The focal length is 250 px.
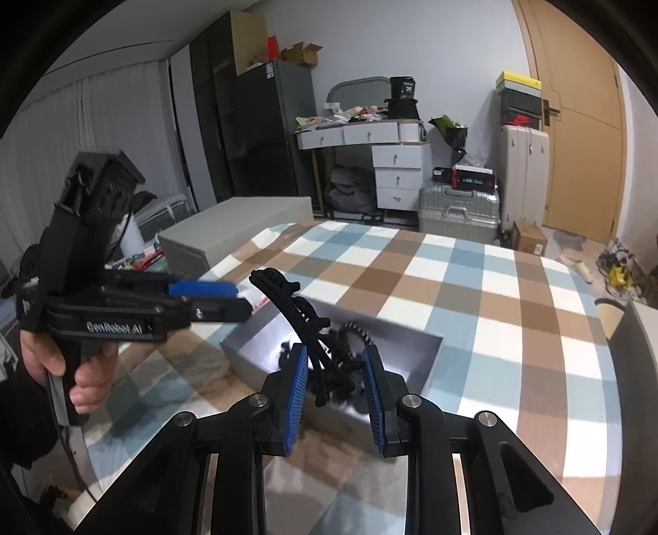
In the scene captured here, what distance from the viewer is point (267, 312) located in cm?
27.1

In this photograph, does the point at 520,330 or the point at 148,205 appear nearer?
the point at 520,330

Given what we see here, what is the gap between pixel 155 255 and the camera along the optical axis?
885mm

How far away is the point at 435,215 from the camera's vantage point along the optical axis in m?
1.334

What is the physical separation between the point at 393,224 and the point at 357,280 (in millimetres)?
1456

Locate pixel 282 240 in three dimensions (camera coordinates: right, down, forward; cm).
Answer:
(-12.2, -10.4, 56.7)

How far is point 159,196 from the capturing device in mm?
2562

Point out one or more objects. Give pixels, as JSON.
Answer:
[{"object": "box", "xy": [432, 362]}]

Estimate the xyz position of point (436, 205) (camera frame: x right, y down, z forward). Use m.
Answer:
(0.567, -0.459, 1.311)

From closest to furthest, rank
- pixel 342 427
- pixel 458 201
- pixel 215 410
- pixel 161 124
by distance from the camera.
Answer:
1. pixel 342 427
2. pixel 215 410
3. pixel 458 201
4. pixel 161 124

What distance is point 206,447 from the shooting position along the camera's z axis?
2.42 inches

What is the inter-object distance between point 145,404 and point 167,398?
1.47 inches

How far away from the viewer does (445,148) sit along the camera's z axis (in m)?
1.595

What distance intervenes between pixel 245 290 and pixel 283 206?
1.109 ft

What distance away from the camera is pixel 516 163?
106.6cm

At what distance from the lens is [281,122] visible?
168.6 cm

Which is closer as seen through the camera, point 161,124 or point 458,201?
point 458,201

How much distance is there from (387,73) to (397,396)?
228.1cm
